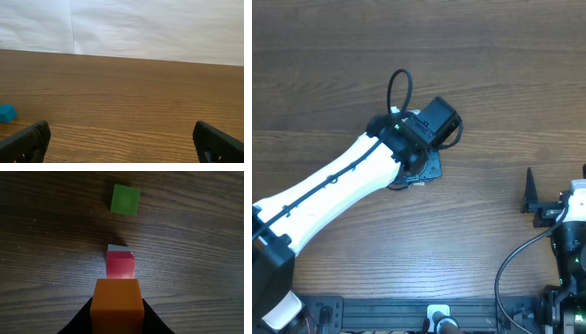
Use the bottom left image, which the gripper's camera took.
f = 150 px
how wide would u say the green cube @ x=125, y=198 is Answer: 26 mm
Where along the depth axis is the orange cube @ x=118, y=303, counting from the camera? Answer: 72 mm
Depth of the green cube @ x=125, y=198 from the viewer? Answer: 143 mm
